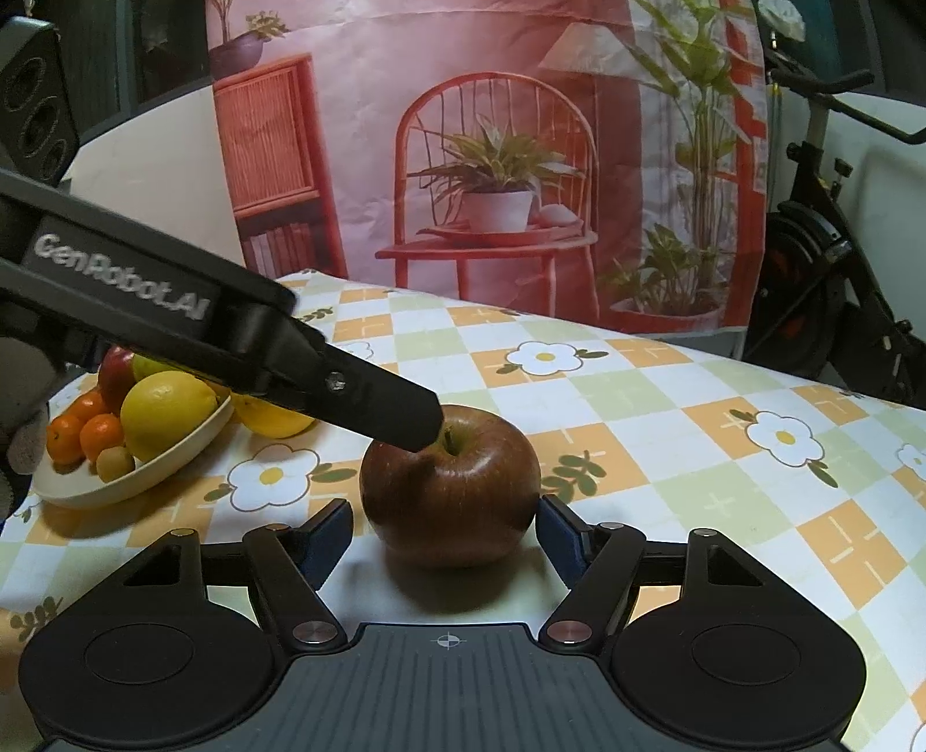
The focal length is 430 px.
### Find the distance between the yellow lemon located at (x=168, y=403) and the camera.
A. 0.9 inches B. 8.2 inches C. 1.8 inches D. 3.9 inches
B.

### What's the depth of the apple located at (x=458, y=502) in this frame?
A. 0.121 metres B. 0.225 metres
A.

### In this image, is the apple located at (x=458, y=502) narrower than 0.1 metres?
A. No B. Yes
B.

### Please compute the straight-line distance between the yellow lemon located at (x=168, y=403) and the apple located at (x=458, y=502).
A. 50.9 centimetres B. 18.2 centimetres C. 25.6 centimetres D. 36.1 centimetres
B.

